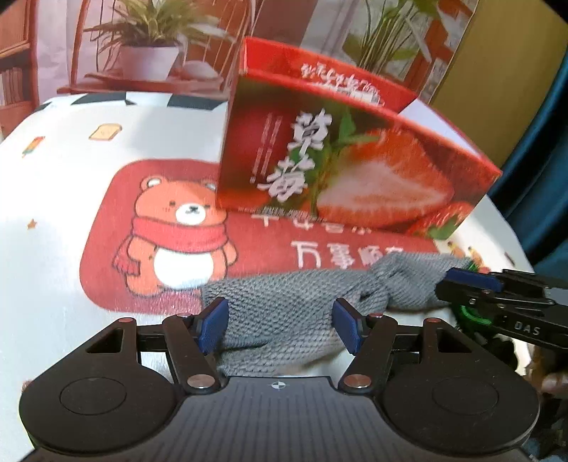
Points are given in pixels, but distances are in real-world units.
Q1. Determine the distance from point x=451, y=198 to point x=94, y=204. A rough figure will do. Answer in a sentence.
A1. They're about 363 mm apart.

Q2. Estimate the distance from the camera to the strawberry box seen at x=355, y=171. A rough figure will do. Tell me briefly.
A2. About 216 mm.

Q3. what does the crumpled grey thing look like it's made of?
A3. It looks like soft fabric, probably a towel or cloth.

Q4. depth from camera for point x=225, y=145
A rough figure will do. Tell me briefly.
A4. Roughly 187 mm.

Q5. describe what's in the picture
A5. A black gripper is over a crumpled grey cloth on a printed bear surface, with a red strawberry box behind it and another dark gripper at the right.

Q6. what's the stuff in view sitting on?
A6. a white surface with a printed cartoon bear

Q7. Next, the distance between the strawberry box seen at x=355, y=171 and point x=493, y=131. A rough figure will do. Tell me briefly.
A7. Just about 665 mm.

